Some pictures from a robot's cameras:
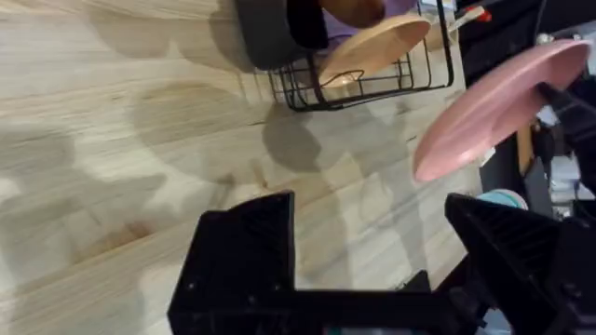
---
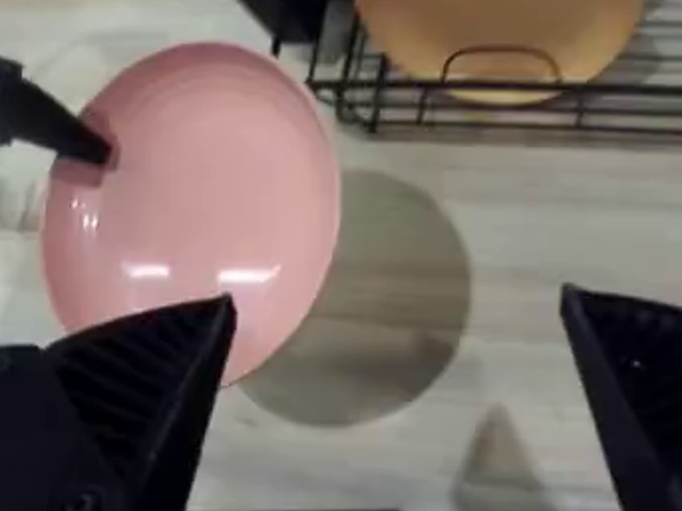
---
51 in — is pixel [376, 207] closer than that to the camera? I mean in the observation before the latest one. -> yes
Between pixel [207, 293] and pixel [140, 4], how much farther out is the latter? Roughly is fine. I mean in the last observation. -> approx. 11 in
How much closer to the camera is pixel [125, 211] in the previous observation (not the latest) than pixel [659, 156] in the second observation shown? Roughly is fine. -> 5 in
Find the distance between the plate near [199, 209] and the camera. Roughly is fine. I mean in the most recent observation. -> approx. 15 in
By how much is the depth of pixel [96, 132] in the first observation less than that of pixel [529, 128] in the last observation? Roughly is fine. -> 7 in
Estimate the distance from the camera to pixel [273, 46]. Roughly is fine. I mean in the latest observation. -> approx. 21 in
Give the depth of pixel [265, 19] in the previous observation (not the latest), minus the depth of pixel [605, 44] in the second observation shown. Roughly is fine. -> -3 in
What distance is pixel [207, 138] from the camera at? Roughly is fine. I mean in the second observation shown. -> approx. 15 in
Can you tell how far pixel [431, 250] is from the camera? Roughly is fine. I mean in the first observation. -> approx. 31 in
